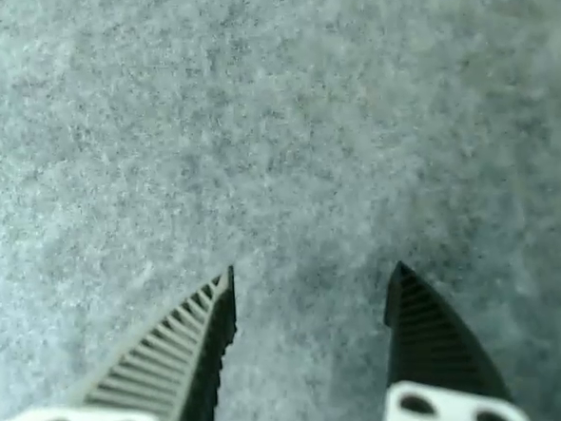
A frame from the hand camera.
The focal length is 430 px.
I need to know which is nearer the camera, point (400,324) or point (548,345).
A: point (548,345) B: point (400,324)
=> B
Is point (434,1) or is point (68,39) the farther one from the camera?
A: point (68,39) B: point (434,1)
=> A
From the camera, how far is point (71,199)?
A: 164 mm B: 333 mm
=> A
